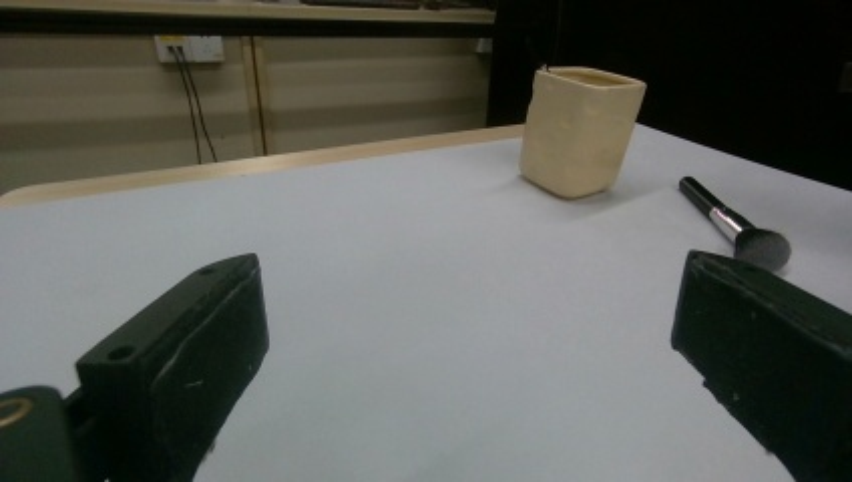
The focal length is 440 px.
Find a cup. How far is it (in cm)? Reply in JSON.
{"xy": [587, 99], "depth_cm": 37.2}
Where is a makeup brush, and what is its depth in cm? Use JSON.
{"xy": [762, 246], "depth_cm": 33.4}
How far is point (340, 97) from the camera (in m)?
1.597
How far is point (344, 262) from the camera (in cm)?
30.8
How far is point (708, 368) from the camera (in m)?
0.086
